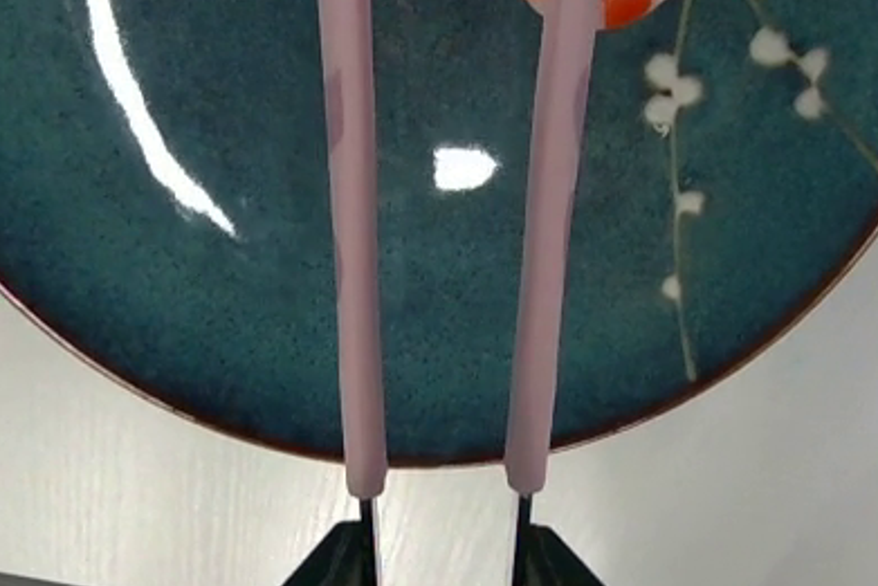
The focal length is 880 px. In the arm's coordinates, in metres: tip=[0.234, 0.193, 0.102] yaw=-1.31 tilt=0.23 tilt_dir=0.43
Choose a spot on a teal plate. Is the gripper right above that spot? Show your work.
Teal plate: pixel (81, 55)
Spot straight below the gripper: (458, 304)
Gap right in the picture ≈ -0.077 m
Gap up in the picture ≈ 0.059 m
Picture right, in the arm's axes = (cos(yaw), sin(yaw)) = (cos(-1.31), sin(-1.31)) = (0.258, -0.966)
Picture up, in the arm's axes = (-sin(yaw), cos(yaw)) = (0.966, 0.258)
Move = gap right * picture right + gap up * picture up = -0.077 * (0.258, -0.966) + 0.059 * (0.966, 0.258) = (0.037, 0.090) m
New position = tip + move = (0.234, 0.193) + (0.037, 0.090) = (0.271, 0.283) m
Length of the move = sqrt(0.037^2 + 0.090^2) = 0.097 m
Lined up (within 0.02 m)? 0.097 >= 0.02, so no
